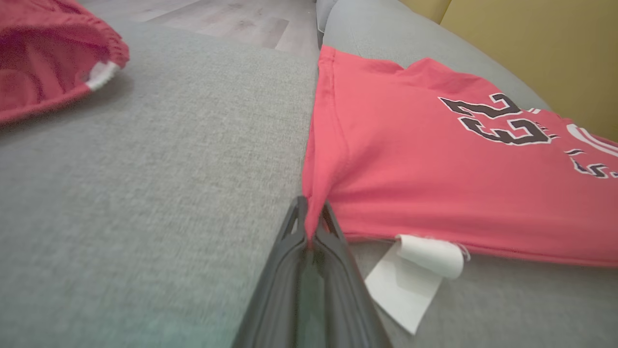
**Roughly how far is the spot at 530,165 from the spot at 66,306 in the actual scene (centimeters)?**
24.5 cm

**Roughly how far is the spot at 273,172 from the spot at 217,122 in the actual scene (centimeters)?**
5.3 cm

**Roughly how far is the spot at 477,161 from the spot at 255,72 in the actual scene (centimeters)?**
18.5 cm

**Which object, the spot at 477,161 or the spot at 201,317, has more distance to the camera?**
the spot at 477,161

**Distance from camera: which is greater, the spot at 273,172 or the spot at 255,72?**
the spot at 255,72

